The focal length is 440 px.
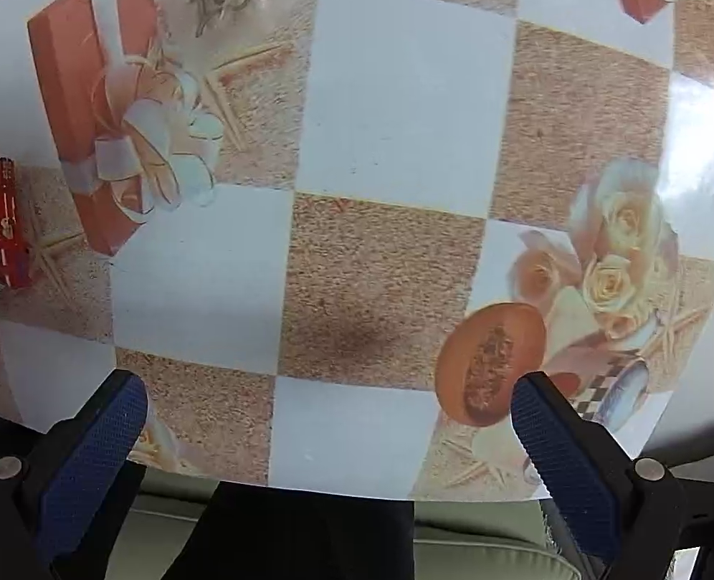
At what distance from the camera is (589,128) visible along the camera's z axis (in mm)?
144

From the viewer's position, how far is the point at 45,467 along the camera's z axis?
2.26 inches

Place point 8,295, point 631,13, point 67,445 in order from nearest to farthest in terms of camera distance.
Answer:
point 67,445
point 631,13
point 8,295

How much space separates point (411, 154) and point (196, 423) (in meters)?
0.14

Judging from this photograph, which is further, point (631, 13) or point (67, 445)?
point (631, 13)

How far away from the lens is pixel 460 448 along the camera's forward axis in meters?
0.20

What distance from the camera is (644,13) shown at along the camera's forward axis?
12.5 centimetres

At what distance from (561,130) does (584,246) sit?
4.9cm

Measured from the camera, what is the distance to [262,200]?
148mm

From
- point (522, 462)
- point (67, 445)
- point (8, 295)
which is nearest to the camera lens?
point (67, 445)

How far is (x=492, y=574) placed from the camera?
0.43 m

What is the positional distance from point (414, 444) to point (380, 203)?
115 millimetres

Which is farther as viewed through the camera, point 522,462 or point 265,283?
point 522,462

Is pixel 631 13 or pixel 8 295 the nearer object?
pixel 631 13

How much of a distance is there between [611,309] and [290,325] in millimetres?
142

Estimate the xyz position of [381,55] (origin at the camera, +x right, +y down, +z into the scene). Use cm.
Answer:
(0.9, -7.7, 13.1)

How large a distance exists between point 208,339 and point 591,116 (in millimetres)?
174

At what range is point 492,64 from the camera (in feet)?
0.44

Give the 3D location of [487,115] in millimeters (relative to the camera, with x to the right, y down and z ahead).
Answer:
(47, -60, 140)

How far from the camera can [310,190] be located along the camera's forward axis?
0.15 metres

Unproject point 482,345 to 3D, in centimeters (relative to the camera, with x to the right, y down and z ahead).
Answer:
(5.2, 2.4, 17.8)

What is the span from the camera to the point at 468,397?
0.19 metres

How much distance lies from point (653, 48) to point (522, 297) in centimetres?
12.1
